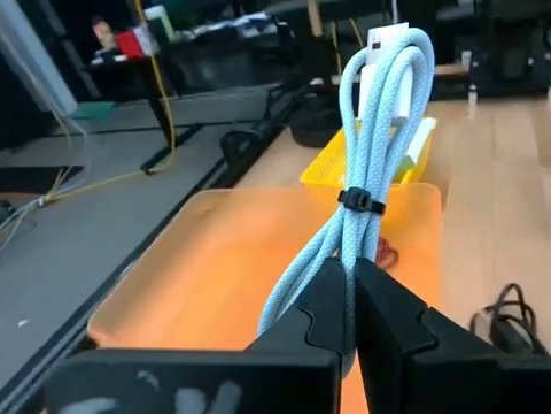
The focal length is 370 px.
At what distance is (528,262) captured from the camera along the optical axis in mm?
297

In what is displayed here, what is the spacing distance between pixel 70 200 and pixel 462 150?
9.677 ft

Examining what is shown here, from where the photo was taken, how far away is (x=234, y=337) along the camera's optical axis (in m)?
0.32

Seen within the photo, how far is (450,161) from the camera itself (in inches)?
17.65

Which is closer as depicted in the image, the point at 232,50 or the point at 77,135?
the point at 232,50

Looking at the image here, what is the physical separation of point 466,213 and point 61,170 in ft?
12.20

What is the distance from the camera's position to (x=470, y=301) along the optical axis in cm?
28.3

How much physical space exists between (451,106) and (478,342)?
59.9cm

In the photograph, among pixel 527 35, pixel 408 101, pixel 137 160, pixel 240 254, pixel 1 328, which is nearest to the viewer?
pixel 408 101

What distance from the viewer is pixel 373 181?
10.6cm

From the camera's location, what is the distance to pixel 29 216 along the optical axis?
279.5cm

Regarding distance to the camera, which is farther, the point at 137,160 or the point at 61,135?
the point at 61,135

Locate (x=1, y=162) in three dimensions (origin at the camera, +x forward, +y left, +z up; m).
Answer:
(4.033, 2.826, 0.456)

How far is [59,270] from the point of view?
6.899 feet

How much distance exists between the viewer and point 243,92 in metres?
3.84

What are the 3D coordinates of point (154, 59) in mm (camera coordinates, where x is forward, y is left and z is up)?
(2297, 725, 889)

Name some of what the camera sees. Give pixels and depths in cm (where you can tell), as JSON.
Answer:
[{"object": "coiled pale-blue cable", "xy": [382, 127]}, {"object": "translucent orange plastic bin", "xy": [218, 259], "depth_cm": 40.9}]

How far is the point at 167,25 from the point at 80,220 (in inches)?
53.15
